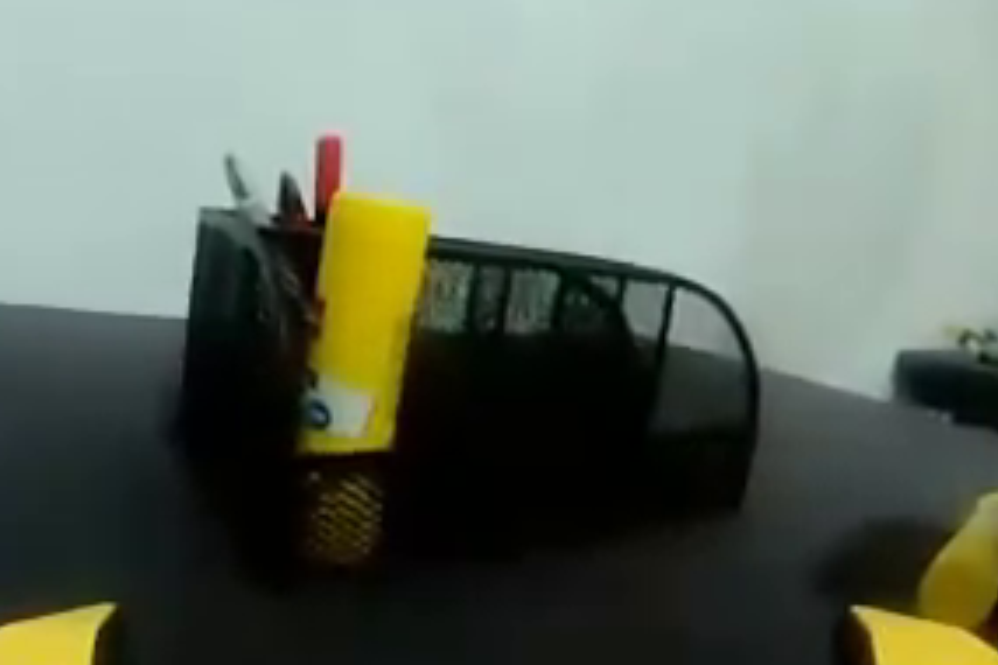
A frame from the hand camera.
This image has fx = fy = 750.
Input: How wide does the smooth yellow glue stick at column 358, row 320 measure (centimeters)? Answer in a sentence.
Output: The smooth yellow glue stick at column 358, row 320 measures 2.8 centimeters across.
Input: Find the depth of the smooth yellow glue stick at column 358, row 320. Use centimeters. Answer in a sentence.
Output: In this image, the depth of the smooth yellow glue stick at column 358, row 320 is roughly 20.7 centimeters.
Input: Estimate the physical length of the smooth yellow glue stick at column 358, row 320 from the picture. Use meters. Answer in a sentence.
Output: Along its longest axis, the smooth yellow glue stick at column 358, row 320 measures 0.073 meters.
